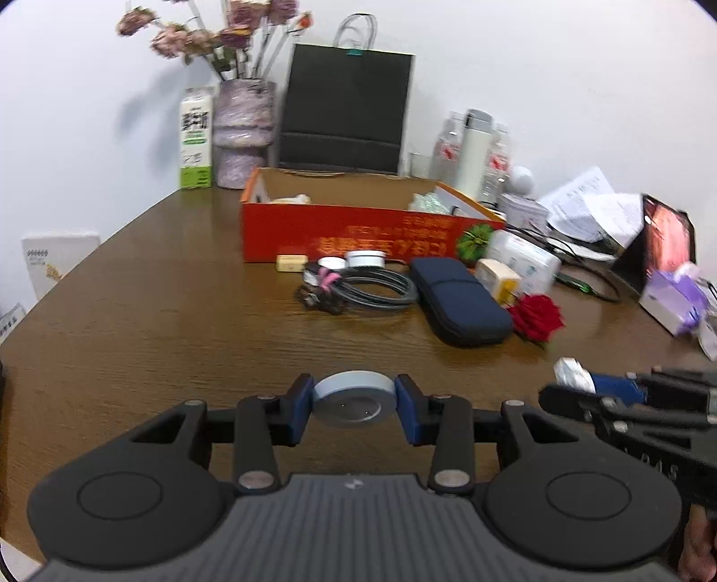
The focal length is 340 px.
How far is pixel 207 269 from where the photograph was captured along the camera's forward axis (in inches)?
13.46

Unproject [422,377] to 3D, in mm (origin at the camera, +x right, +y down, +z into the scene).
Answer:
(49, 58, 242)

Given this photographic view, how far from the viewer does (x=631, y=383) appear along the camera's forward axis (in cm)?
14.6

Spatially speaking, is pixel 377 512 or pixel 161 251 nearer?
pixel 377 512

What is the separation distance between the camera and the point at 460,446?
7.2cm

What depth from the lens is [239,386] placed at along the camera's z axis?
212mm

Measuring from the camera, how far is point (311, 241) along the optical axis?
1.211 feet

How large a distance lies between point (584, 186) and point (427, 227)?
0.724m

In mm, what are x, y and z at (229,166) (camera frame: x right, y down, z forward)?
(-269, -282, 633)

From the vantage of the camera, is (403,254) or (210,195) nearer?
(403,254)

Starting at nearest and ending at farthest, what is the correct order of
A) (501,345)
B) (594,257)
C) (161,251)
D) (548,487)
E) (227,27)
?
(548,487)
(501,345)
(161,251)
(227,27)
(594,257)

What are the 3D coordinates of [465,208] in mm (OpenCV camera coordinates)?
(173, -144, 497)

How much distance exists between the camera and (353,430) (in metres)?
0.194

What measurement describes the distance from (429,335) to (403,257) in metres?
0.138

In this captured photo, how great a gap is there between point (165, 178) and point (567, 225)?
105.8cm

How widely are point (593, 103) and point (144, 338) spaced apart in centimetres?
114.5

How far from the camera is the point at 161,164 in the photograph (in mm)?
700

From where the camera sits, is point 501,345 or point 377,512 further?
point 501,345

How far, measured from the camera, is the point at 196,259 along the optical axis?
0.363 metres

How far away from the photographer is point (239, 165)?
63.2 cm

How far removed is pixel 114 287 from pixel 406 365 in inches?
12.04

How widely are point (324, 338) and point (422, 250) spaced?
18.9 cm

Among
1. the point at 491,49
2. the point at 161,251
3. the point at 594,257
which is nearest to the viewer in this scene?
the point at 161,251
